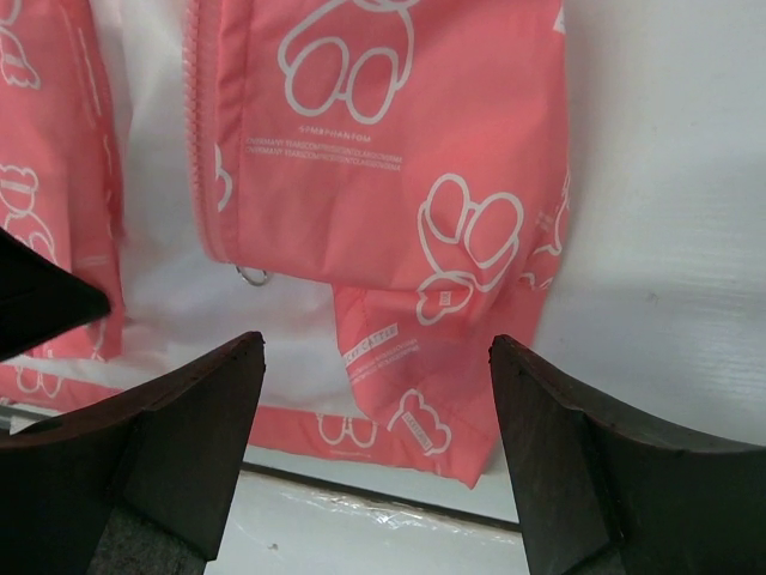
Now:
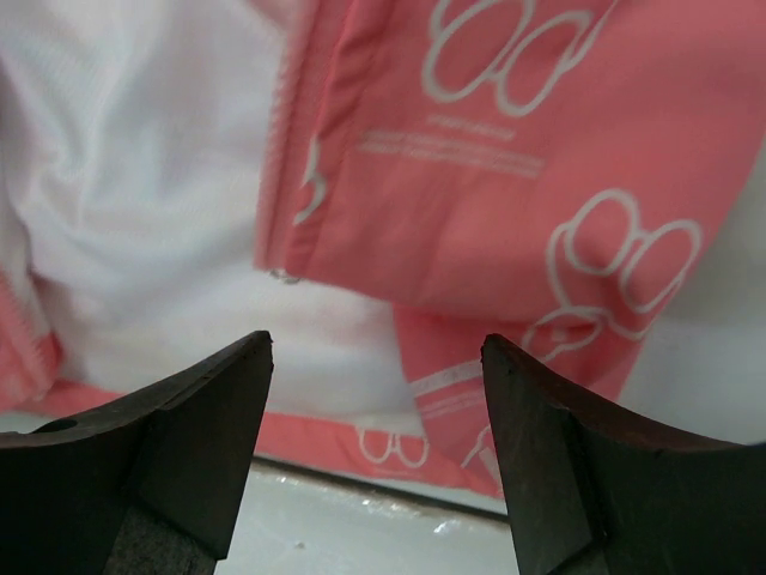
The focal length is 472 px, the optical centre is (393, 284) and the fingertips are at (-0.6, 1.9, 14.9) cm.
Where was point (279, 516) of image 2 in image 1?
[251, 515]
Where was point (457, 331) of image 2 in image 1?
[371, 304]
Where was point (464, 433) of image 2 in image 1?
[384, 396]
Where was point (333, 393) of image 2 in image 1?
[296, 381]
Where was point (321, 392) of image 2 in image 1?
[286, 381]
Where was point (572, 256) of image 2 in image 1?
[433, 229]
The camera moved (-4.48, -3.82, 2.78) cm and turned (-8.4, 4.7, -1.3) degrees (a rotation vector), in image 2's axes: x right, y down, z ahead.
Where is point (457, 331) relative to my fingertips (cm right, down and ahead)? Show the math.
Same point in image 1: (371, 304)
Lens distortion: small
Corrected for the turn = (371, 304) rotated by (8.4, -4.7, 1.3) degrees = (332, 234)
Shift in x = 332 - 457 = -125 px
Pixels from centre = 332 - 393 = -61 px
Depth = (focal length * move right - pixels from centre * move ahead) / shift = (472 * (-4.48) - (-61) * 2.78) / (-125) = (-2114.56 - (-169.58)) / (-125) = -1944.98 / (-125) = 15.6 cm
Right of the camera = (x - centre x) * depth / focal length = (457 - 393) * 15.6 / 472 = 2.1 cm
Down from the camera = (y - centre y) * depth / focal length = (331 - 284) * 15.6 / 472 = 1.6 cm
From the fingertips = (right, down, depth) - fingertips = (2.1, 1.6, 15.6) - (-0.6, 1.9, 14.9) = (2.7, -0.3, 0.7) cm
Would closing now pinch that exact spot? maybe
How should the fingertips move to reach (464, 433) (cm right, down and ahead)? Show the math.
Same point in image 1: (384, 396)
Lens distortion: small
Corrected for the turn = (384, 396) rotated by (8.4, -4.7, 1.3) degrees = (344, 325)
Shift in x = 344 - 464 = -120 px
Pixels from centre = 344 - 393 = -49 px
Depth = (focal length * move right - pixels from centre * move ahead) / shift = (472 * (-4.48) - (-49) * 2.78) / (-120) = (-2114.56 - (-136.22)) / (-120) = -1978.34 / (-120) = 16.5 cm
Right of the camera = (x - centre x) * depth / focal length = (464 - 393) * 16.5 / 472 = 2.5 cm
Down from the camera = (y - centre y) * depth / focal length = (433 - 284) * 16.5 / 472 = 5.2 cm
From the fingertips = (right, down, depth) - fingertips = (2.5, 5.2, 16.5) - (-0.6, 1.9, 14.9) = (3.1, 3.3, 1.6) cm
Would closing now pinch that exact spot? no
